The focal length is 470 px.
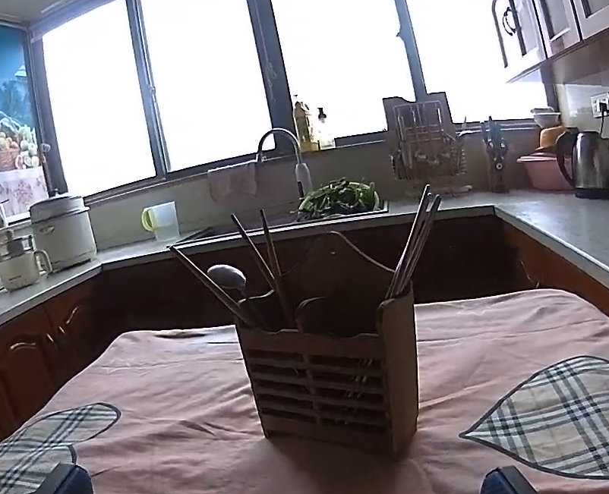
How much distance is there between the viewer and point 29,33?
2242mm

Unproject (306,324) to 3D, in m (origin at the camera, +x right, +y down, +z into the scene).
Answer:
(0.002, 0.063, 0.377)

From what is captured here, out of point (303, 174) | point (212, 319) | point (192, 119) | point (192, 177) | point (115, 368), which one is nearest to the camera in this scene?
point (115, 368)

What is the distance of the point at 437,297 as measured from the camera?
4.826ft

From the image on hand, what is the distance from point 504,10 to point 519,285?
3.751 feet

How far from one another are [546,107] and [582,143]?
2.011 feet

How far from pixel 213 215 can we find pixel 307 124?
590mm

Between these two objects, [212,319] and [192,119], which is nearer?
[212,319]

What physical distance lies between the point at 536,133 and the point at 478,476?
1814 millimetres

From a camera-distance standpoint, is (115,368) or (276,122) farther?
(276,122)

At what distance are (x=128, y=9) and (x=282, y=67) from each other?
94.3cm

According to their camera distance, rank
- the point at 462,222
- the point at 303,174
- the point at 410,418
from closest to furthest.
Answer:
the point at 410,418, the point at 462,222, the point at 303,174

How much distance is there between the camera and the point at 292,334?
0.383 m

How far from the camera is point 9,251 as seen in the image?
148.9cm

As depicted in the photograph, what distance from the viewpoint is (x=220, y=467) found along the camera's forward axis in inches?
15.00

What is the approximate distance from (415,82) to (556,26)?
3.050ft

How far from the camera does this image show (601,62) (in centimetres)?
127.2

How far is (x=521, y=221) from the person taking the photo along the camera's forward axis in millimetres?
1088

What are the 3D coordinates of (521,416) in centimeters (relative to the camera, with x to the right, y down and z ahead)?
(20.2, 14.7, 37.7)

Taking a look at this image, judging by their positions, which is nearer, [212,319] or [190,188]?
[212,319]

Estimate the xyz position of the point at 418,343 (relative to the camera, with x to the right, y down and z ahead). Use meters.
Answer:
(0.149, 0.122, 0.586)

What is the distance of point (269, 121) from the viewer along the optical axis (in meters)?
2.227

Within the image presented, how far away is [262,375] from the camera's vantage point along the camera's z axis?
16.27 inches
